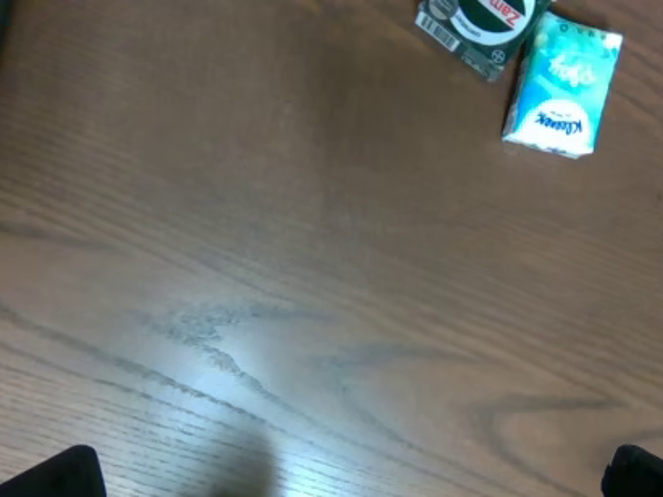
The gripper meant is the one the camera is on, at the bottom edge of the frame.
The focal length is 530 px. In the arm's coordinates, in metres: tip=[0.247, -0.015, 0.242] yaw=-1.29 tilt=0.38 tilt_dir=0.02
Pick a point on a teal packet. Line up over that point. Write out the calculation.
Teal packet: at (573, 50)
Spot straight below the gripper: (306, 306)
Error right in the image: about 0.158 m
Error up in the image: about 0.158 m
Image right, in the arm's axes = (cos(yaw), sin(yaw)) = (cos(-1.29), sin(-1.29)) = (0.277, -0.961)
Image up, in the arm's axes = (-sin(yaw), cos(yaw)) = (0.961, 0.277)
Move = error right * image right + error up * image up = 0.158 * (0.277, -0.961) + 0.158 * (0.961, 0.277) = (0.196, -0.108) m
Target = tip + move = (0.247, -0.015) + (0.196, -0.108) = (0.443, -0.123) m
Distance to move = sqrt(0.196^2 + (-0.108)^2) = 0.224 m
Lined up before the move (within 0.02 m)? 0.224 >= 0.02, so no
